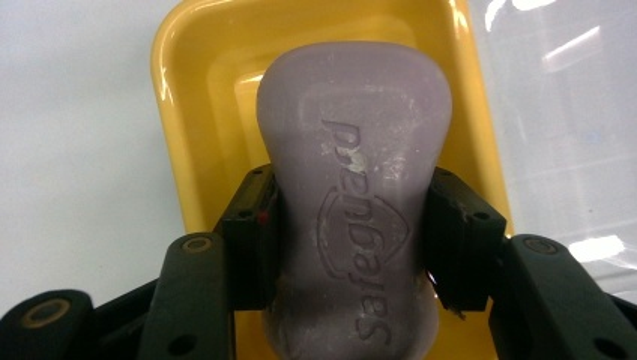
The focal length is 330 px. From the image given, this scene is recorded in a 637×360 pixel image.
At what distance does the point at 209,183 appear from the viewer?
0.332 feet

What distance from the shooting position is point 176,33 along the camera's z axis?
90mm

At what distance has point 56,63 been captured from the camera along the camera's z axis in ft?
0.436

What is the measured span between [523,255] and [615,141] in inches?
3.78

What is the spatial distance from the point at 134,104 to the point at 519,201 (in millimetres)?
157

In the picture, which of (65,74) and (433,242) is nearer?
(433,242)

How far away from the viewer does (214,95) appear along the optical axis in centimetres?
11.1

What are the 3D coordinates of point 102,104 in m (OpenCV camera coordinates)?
(-0.088, -0.031, 0.132)

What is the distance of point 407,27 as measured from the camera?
106 millimetres

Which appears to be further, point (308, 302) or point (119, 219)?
point (119, 219)

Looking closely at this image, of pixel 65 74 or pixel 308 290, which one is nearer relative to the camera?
pixel 308 290

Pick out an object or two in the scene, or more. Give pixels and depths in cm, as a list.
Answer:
- yellow soap dish [197, 90]: 10.3 cm
- pale purple soap bar [355, 195]: 7.0 cm

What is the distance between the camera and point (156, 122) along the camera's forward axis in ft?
0.432

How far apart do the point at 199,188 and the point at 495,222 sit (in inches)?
3.04

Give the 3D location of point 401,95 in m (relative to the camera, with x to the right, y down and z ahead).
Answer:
(0.018, -0.019, 0.072)

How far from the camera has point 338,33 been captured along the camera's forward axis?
0.368 ft

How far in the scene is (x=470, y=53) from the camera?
9.0 cm

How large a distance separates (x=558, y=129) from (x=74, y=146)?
192 millimetres
